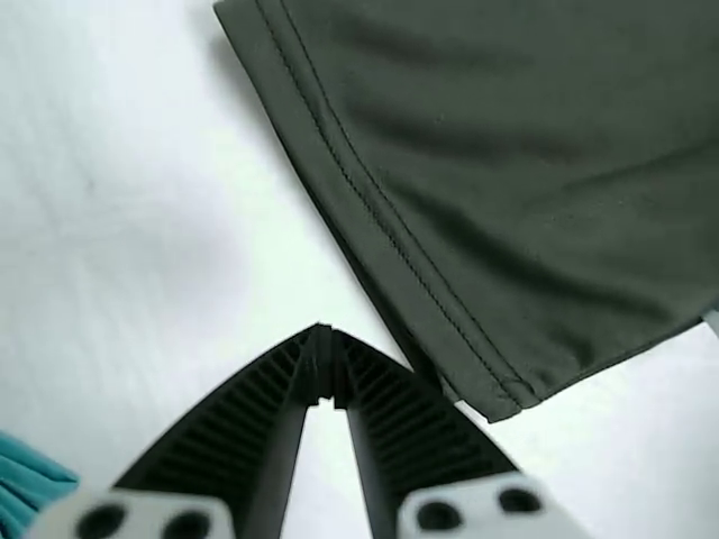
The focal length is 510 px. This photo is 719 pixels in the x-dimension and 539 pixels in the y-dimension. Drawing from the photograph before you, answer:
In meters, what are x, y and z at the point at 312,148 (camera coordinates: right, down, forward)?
(-0.015, -0.039, 0.166)

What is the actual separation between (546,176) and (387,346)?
0.080 m

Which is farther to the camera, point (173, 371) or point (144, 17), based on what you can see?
point (173, 371)

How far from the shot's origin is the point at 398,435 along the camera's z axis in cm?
9.3

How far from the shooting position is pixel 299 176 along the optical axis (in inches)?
6.78

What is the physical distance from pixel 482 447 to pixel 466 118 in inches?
4.34

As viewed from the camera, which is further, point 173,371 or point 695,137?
point 173,371

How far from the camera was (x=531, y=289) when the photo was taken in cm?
17.3

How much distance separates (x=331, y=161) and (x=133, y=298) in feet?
0.294

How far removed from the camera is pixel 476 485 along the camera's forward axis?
0.078 m

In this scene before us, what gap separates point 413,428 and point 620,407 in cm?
12.7

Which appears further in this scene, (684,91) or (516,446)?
(516,446)

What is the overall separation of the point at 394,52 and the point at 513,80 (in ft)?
0.127

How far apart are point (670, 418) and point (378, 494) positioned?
5.96 inches

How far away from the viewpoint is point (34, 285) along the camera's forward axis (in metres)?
0.188

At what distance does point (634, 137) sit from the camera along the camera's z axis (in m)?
0.163

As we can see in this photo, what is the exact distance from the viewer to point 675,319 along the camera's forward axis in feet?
0.560

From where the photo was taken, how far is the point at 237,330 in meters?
0.188

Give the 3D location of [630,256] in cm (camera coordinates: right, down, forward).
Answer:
(9.1, -0.4, 17.0)

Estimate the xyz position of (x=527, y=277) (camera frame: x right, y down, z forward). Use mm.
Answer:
(57, 3, 172)

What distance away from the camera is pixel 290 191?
0.174 m
